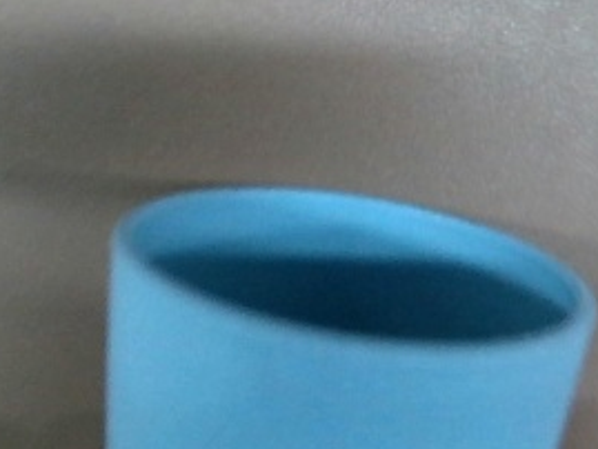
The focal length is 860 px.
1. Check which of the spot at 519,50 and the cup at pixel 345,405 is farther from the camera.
the spot at 519,50
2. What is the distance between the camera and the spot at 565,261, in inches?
6.6 inches
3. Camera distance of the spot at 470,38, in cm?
16.1 centimeters
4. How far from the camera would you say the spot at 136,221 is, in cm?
15.2 centimeters
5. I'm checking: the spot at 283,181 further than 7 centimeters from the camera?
yes
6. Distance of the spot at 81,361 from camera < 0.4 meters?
yes
